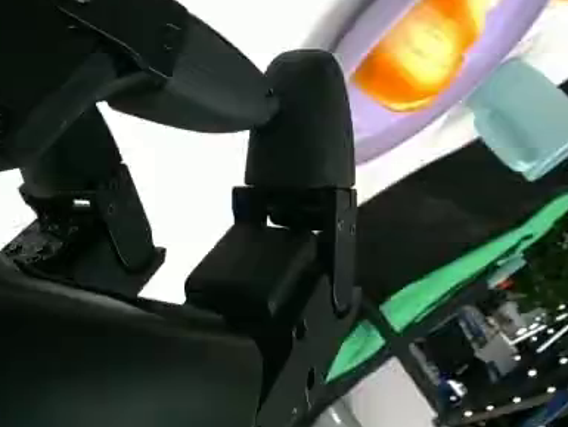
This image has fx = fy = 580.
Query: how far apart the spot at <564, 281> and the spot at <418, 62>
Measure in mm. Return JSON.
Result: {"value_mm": 4338}
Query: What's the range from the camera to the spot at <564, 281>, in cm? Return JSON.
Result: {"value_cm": 415.2}
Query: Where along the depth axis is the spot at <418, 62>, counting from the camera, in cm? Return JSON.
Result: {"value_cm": 30.7}
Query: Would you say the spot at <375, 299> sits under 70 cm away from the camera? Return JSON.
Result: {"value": false}
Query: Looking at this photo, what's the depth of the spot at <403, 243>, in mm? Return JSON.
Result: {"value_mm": 955}
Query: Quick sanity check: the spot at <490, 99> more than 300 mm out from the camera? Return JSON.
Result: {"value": true}
